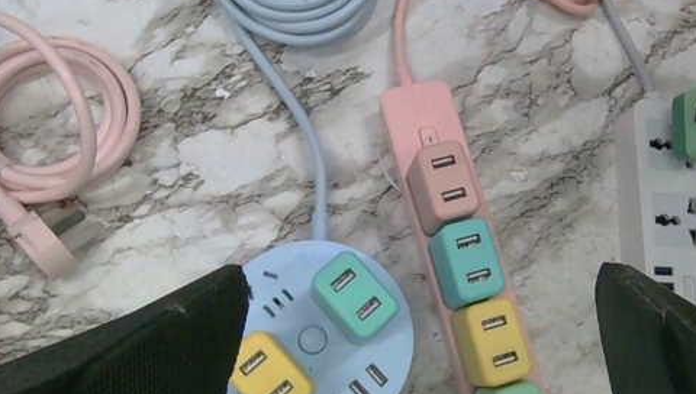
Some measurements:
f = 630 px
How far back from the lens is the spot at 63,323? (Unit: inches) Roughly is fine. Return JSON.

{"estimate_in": 14}

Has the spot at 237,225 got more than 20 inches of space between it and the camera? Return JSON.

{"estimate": false}

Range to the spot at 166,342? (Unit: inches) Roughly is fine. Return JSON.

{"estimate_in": 4}

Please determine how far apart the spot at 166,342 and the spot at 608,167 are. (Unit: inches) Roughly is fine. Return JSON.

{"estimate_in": 14}

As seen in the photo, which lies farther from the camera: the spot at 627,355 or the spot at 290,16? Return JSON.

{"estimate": "spot at 290,16"}

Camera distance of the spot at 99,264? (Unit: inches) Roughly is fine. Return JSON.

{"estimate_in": 15}

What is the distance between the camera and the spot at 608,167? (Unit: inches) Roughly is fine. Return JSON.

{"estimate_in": 16}

